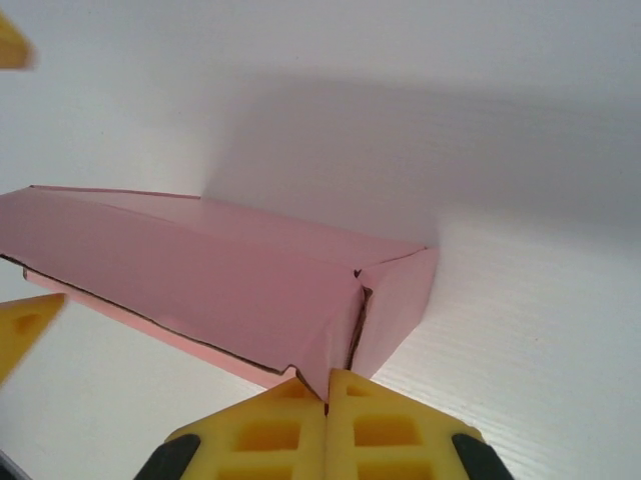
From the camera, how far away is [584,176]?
162 millimetres

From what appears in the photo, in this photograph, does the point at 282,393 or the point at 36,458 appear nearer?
the point at 282,393

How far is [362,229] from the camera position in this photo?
0.20 meters

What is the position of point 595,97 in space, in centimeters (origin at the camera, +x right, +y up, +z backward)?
(11.3, 5.9, -16.1)

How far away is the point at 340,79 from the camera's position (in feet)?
0.69

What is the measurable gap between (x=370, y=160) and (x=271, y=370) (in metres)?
0.15

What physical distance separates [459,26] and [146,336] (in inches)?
10.45

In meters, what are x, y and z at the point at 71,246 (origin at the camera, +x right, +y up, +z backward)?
(-0.074, -0.002, -0.114)

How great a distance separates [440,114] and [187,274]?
145 millimetres

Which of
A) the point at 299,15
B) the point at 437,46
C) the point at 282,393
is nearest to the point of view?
the point at 282,393

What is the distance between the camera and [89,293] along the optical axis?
0.09 metres

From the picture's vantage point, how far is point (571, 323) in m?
0.16

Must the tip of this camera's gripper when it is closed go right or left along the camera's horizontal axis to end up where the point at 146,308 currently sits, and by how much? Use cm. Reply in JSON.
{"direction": "left", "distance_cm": 4.0}

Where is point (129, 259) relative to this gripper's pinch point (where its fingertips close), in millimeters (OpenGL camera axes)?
(-54, 30, -13)

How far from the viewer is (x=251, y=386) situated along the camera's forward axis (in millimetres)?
230

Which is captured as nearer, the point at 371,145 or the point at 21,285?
the point at 371,145

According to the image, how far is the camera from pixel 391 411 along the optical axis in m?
0.07

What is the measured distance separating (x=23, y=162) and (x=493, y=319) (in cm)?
39.3

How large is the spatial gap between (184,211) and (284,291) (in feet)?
0.40

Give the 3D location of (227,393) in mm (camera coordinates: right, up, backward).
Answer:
(-58, -94, -238)

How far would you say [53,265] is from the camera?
105 mm

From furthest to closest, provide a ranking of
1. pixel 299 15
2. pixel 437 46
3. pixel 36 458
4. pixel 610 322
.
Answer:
pixel 36 458 > pixel 299 15 > pixel 437 46 > pixel 610 322

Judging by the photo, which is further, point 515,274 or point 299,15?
point 299,15

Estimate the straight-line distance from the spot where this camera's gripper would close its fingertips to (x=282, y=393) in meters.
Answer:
0.02

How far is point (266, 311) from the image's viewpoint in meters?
0.09

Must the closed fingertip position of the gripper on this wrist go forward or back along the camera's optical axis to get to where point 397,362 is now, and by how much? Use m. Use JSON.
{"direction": "forward", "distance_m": 0.100}
